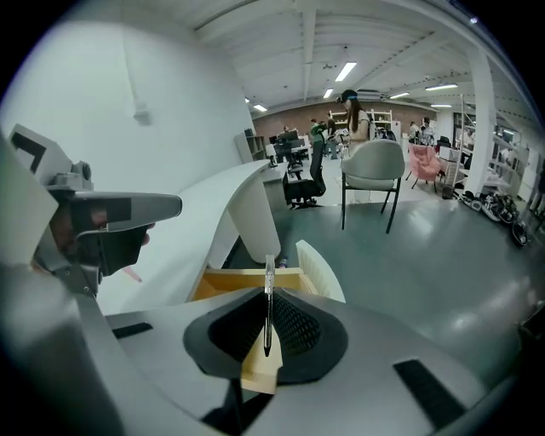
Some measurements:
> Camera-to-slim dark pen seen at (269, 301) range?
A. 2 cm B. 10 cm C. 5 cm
B
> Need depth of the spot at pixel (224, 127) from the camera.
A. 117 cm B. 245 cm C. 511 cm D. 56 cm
A
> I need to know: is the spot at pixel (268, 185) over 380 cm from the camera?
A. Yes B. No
B
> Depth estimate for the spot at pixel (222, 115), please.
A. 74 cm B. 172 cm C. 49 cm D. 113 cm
D
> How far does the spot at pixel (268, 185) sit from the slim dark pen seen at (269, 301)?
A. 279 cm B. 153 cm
B
